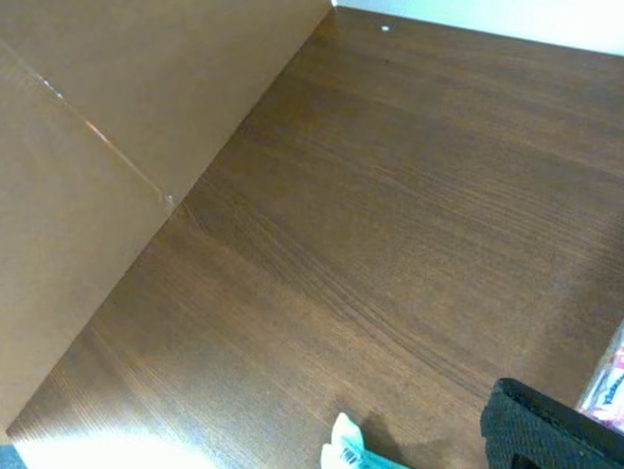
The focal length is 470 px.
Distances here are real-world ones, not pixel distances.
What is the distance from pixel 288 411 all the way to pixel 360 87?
0.441 meters

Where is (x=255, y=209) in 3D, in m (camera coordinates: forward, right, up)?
(0.630, -0.077, 0.033)

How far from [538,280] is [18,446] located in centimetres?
66.3

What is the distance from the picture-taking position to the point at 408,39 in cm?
68.3

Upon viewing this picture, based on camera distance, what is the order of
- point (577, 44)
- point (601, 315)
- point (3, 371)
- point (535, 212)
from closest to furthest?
point (601, 315)
point (535, 212)
point (3, 371)
point (577, 44)

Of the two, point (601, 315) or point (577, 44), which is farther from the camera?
point (577, 44)

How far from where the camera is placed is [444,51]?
2.147 feet

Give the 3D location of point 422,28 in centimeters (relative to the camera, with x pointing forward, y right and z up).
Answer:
(68.5, 15.4, 29.1)

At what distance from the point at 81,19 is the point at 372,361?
18.50 inches

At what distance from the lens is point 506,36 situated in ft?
2.078

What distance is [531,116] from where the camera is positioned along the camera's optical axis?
57.2cm

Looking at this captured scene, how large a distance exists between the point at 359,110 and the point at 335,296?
0.267m

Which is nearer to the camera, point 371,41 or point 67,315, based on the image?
point 67,315

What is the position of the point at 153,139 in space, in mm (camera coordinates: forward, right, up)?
(597, -209, 125)

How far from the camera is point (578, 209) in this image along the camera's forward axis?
19.96 inches

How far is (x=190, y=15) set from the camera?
57.0 cm

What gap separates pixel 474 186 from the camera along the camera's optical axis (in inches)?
21.76

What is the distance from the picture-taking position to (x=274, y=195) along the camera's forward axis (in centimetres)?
63.1

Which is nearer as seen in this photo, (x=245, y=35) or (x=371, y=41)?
(x=245, y=35)

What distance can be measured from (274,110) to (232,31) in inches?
4.98

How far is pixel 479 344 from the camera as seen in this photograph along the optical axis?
0.475 metres

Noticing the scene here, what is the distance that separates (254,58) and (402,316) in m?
0.424

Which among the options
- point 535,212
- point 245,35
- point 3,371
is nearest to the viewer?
point 535,212
